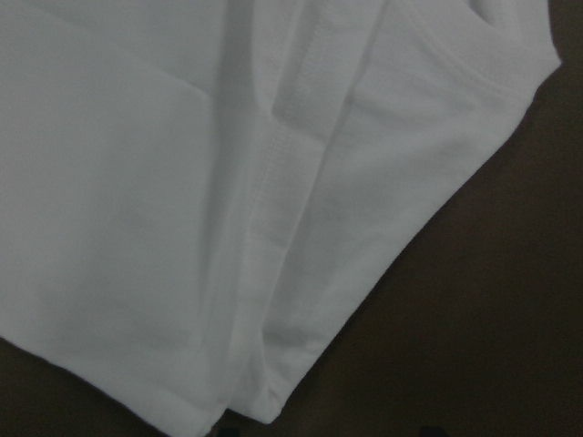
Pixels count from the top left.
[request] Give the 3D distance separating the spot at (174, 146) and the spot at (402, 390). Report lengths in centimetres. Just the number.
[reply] 14.7
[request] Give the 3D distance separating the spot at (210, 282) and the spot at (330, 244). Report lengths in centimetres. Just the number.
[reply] 5.3
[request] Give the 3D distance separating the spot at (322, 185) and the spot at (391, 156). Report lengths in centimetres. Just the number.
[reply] 3.4
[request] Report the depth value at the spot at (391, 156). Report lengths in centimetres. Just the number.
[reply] 18.7
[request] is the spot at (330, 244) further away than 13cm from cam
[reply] yes
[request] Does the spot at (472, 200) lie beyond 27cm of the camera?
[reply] no
